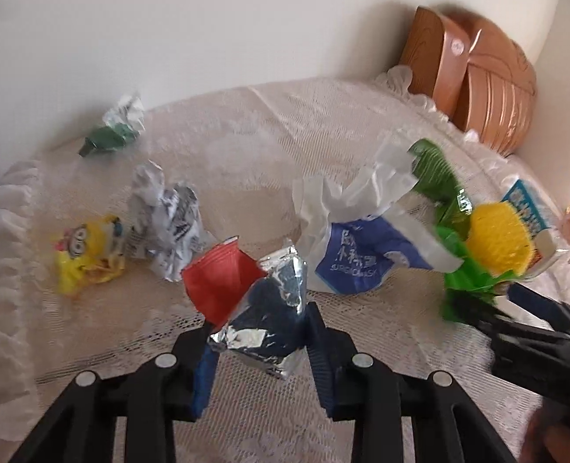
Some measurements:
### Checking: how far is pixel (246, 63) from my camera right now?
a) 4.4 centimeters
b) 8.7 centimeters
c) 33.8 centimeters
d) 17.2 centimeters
c

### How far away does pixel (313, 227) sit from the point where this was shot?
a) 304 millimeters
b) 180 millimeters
b

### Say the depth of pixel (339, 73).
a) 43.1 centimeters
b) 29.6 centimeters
a

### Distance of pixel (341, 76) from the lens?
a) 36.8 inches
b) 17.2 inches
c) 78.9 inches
b

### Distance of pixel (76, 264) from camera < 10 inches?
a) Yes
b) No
a

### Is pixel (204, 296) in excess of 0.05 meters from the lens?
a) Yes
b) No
a

